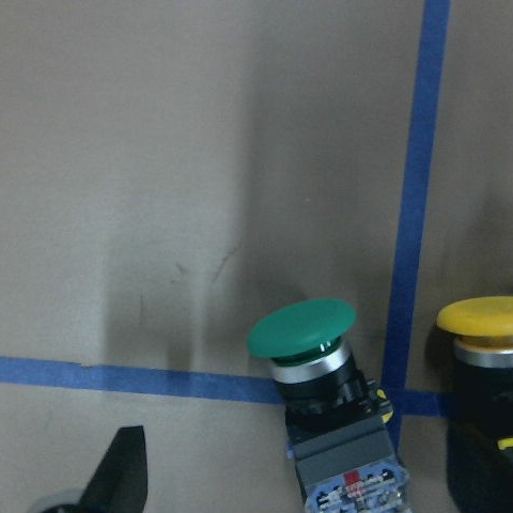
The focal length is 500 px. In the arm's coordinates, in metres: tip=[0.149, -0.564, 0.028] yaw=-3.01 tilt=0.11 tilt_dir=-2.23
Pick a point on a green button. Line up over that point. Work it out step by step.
Green button: at (295, 330)
Where the gripper would land: (286, 419)
Error right in the picture ≈ 0.001 m
Error up in the picture ≈ 0.034 m
Picture right, in the arm's axes = (cos(yaw), sin(yaw)) = (cos(-3.01), sin(-3.01)) = (-0.991, -0.131)
Picture up, in the arm's axes = (-sin(yaw), cos(yaw)) = (0.131, -0.991)
Move = error right × picture right + error up × picture up = 0.001 × (-0.991, -0.131) + 0.034 × (0.131, -0.991) = (0.003, -0.034) m
Goal = tip + move = (0.149, -0.564) + (0.003, -0.034) = (0.152, -0.598) m
Distance to move = √(0.003² + (-0.034)²) = 0.034 m
Lined up already (within 0.02 m)? 0.034 ≥ 0.02, so no
